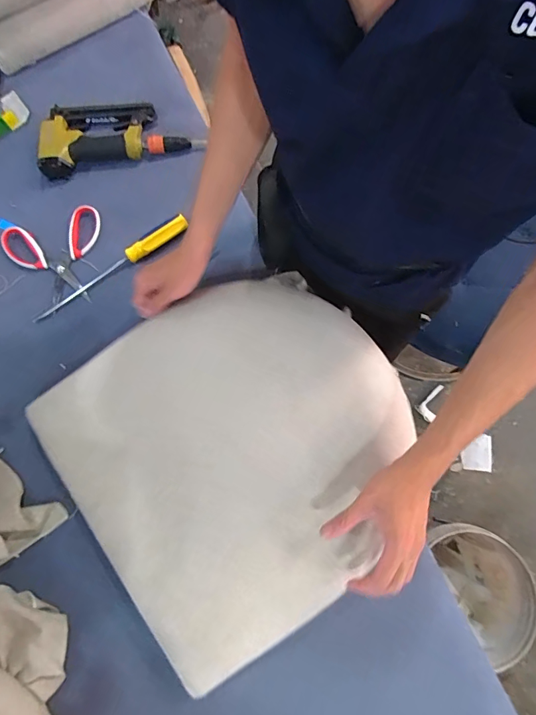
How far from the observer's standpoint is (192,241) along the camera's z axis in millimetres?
531

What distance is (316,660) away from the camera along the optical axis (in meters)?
0.57

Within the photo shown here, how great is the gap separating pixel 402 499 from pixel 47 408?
49.0 cm

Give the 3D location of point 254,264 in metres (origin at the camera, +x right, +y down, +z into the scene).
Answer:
(-0.023, -0.155, 0.685)

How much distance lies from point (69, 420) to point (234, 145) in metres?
0.42

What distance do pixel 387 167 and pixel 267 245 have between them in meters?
0.29

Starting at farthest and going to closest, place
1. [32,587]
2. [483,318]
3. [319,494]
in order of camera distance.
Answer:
[483,318] > [32,587] > [319,494]

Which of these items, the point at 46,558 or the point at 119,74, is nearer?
the point at 46,558

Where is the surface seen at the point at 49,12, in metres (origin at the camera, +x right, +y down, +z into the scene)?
(-0.389, -0.614, 0.731)

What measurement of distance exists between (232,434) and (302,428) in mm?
92

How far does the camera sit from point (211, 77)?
66.30 inches

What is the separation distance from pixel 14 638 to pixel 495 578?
3.683 feet

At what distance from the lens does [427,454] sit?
1.440 feet

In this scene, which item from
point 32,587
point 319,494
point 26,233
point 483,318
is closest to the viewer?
point 319,494

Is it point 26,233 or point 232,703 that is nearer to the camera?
point 232,703

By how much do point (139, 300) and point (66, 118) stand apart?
394 millimetres

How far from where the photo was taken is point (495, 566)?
43.83 inches

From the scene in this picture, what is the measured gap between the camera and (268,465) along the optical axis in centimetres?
52.8

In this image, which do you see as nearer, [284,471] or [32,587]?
[284,471]

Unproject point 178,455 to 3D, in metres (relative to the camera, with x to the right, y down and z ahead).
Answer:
(-0.116, 0.127, 0.533)

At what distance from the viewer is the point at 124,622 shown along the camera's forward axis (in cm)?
58.0

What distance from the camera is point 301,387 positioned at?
0.52 meters

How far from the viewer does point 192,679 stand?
51.4 centimetres
